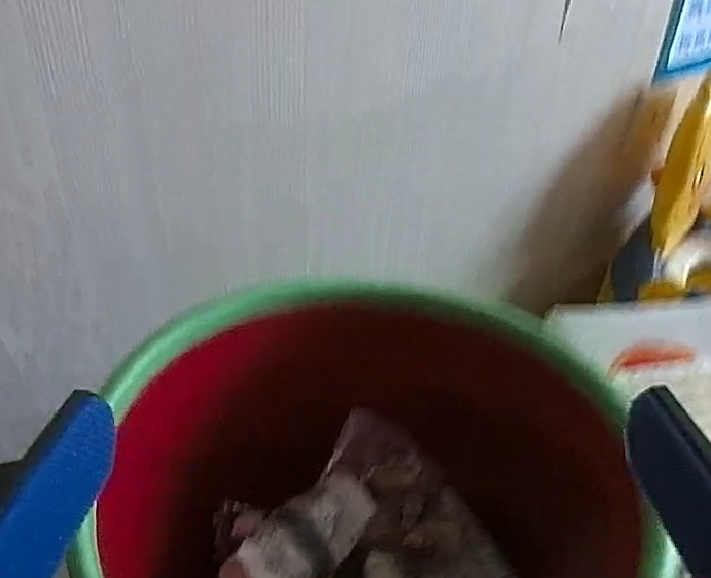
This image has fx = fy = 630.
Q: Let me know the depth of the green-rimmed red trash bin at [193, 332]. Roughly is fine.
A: 0.29 metres
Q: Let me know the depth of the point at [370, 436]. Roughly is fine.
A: 0.38 metres
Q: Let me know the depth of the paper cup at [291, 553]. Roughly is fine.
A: 0.29 metres
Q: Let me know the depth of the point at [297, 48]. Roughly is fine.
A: 0.39 metres
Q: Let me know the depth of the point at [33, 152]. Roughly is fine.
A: 0.34 metres
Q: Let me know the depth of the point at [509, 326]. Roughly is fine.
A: 0.30 metres
